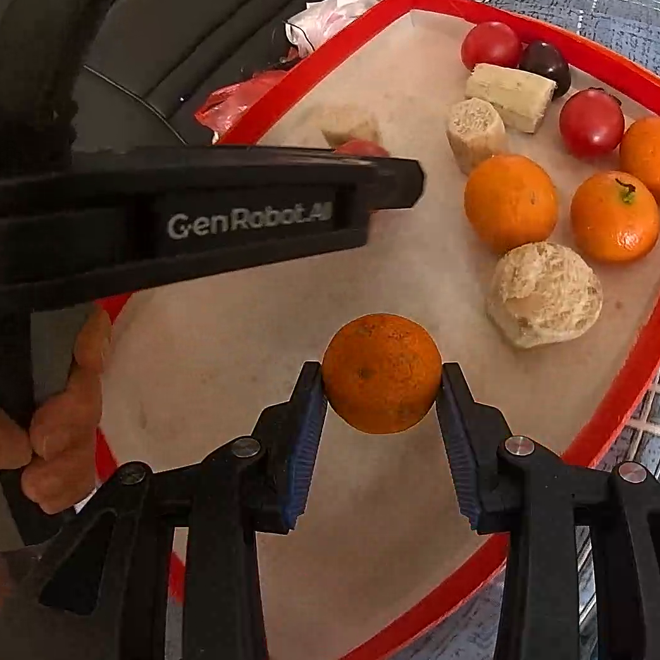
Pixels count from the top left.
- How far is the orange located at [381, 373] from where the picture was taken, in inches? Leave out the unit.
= 4.0
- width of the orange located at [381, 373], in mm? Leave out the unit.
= 34
